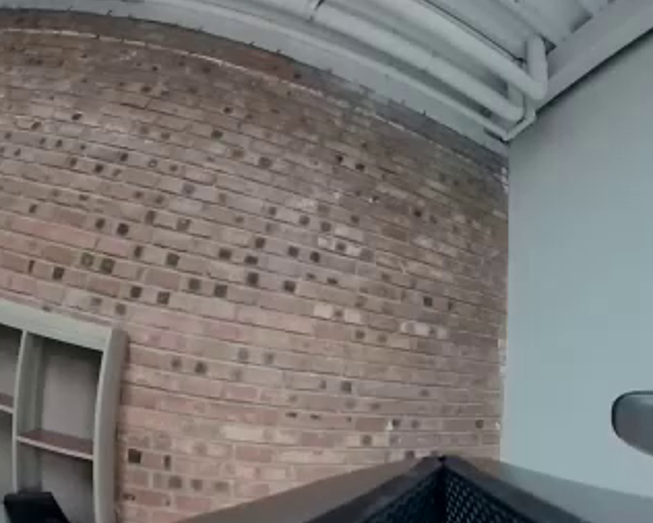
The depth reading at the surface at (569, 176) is 1130 millimetres.
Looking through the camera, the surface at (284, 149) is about 1198 millimetres away.
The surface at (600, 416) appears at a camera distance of 692 millimetres.
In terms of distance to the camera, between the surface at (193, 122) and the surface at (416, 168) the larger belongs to the surface at (416, 168).
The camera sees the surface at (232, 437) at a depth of 871 millimetres.
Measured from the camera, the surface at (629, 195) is 832 millimetres away.
